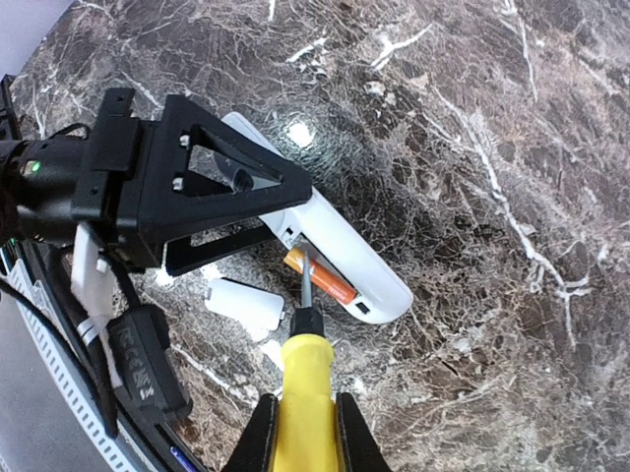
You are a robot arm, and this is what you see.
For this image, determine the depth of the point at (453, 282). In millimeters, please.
approx. 219 mm

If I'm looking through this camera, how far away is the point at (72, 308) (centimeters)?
approx. 11.3 cm

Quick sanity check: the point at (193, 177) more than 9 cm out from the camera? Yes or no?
yes

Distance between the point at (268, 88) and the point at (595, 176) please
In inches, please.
approx. 11.0 in

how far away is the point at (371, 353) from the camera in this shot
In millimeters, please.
approx. 229 mm

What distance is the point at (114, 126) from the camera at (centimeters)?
approx. 11.8 cm

